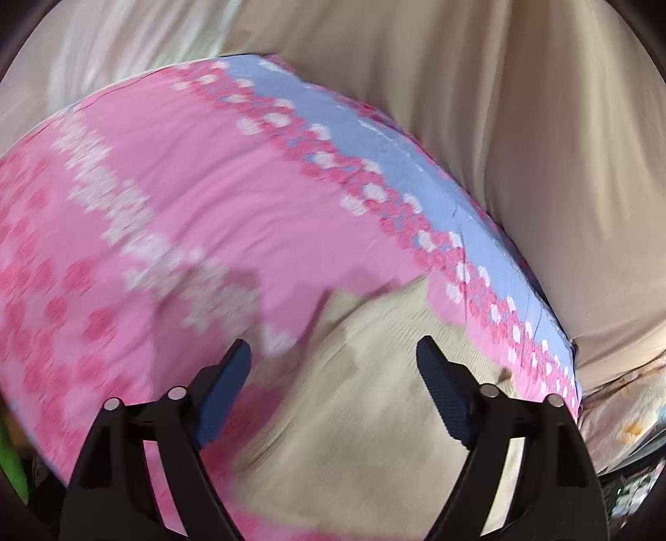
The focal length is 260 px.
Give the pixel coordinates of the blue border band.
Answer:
(396, 166)

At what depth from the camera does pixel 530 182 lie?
1.387 ft

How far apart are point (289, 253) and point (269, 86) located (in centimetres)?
37.1

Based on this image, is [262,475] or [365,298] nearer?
[262,475]

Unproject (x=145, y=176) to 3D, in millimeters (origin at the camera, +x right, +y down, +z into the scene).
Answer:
(-216, -112, 226)

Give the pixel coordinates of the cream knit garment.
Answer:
(366,399)

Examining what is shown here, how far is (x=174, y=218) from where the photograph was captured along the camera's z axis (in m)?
0.226

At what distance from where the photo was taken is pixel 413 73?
16.49 inches

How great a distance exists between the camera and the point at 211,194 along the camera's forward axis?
25.4cm

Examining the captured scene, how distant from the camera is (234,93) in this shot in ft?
1.125

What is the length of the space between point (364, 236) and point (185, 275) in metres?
0.221

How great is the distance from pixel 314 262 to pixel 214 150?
7.70 inches

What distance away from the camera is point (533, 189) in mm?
428

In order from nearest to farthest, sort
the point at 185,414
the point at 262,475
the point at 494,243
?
the point at 185,414 → the point at 262,475 → the point at 494,243

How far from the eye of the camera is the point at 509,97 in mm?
336

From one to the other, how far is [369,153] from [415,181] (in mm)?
106

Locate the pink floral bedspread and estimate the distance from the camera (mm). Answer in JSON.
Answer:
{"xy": [208, 199], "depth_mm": 250}

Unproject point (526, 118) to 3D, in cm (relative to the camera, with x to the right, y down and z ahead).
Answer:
(39.9, -31.6, 34.0)

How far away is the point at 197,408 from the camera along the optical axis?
0.065m

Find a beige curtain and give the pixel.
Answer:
(541,125)

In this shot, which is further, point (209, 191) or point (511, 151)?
point (511, 151)
